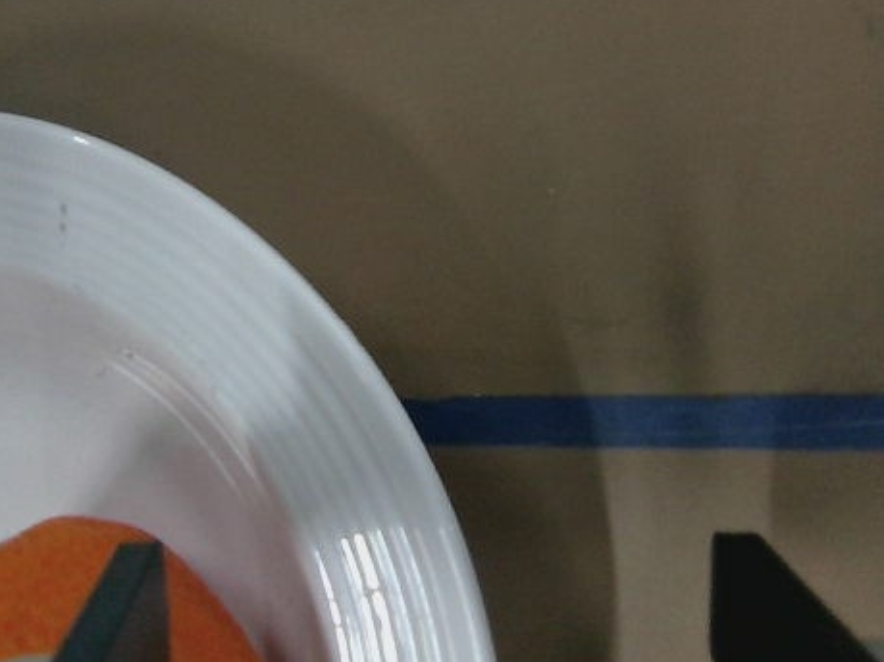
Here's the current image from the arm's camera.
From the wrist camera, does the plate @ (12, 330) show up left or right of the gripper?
Hmm, left.

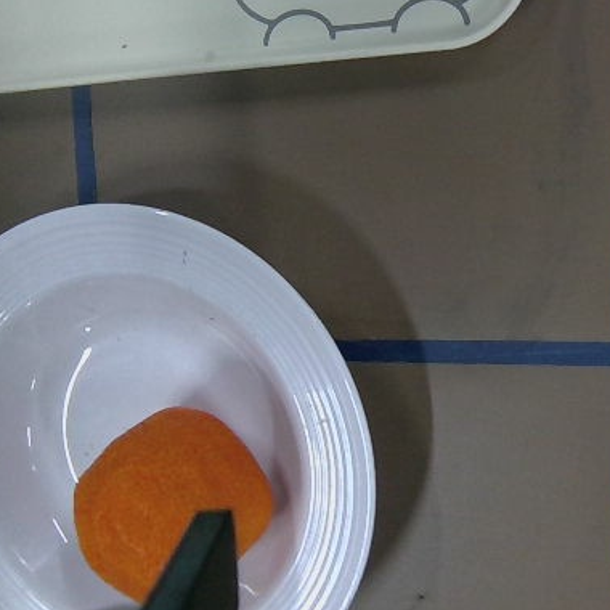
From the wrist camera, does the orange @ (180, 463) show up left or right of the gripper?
Hmm, left.

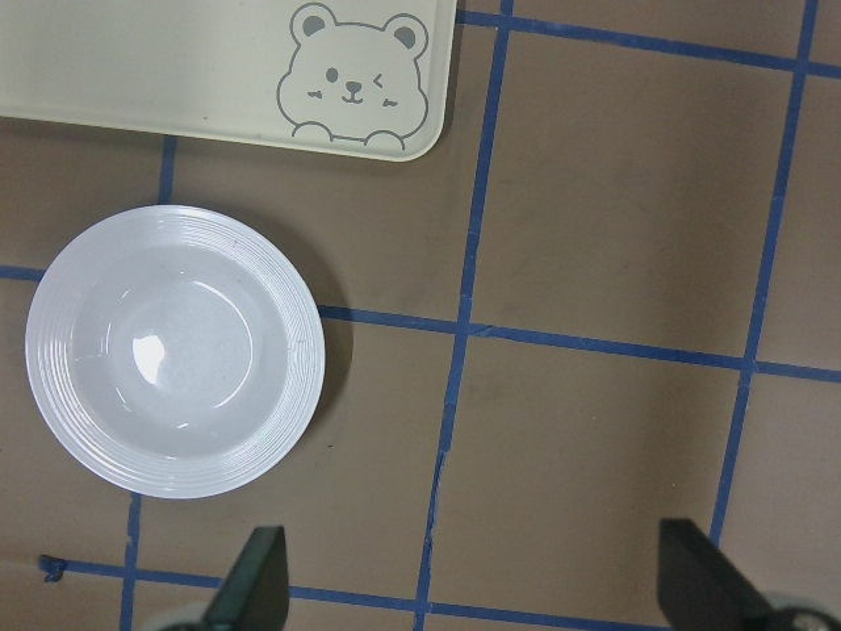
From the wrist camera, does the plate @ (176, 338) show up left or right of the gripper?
Hmm, left.

